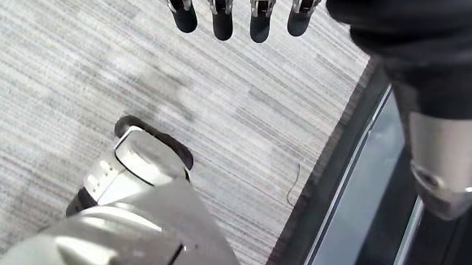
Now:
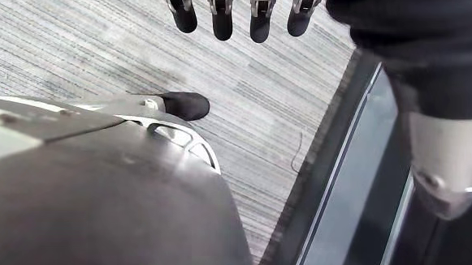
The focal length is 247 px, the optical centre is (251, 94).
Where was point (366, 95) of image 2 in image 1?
[368, 131]
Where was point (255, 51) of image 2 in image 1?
[256, 78]
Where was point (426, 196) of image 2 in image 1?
on the gripper
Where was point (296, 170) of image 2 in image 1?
[291, 204]
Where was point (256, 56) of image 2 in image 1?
[256, 83]
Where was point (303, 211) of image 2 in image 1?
[296, 249]
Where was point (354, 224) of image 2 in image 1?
out of view
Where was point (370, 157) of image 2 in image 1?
[369, 196]
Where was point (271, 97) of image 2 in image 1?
[270, 125]
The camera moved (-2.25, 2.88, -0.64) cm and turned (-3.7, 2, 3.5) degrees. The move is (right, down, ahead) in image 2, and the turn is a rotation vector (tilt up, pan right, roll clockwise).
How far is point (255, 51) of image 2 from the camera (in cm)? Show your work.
Match in image 1: (256, 78)
Lens distortion: small
Corrected for the turn = (256, 78) rotated by (3.7, -2, -3.5) degrees = (246, 62)
Parallax in y = 62 - 51 = 11 px
Pixels from centre = 62 - 94 = -32 px
Depth = (focal length * move down - pixels from centre * move ahead) / parallax = (247 * 2.88 - (-32) * (-0.64)) / 11 = (711.36 - 20.48) / 11 = 690.88 / 11 = 62.8 cm
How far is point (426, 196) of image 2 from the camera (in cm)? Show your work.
Match in image 1: it moves with the camera, so can't triangulate
Depth: about 9.6 cm
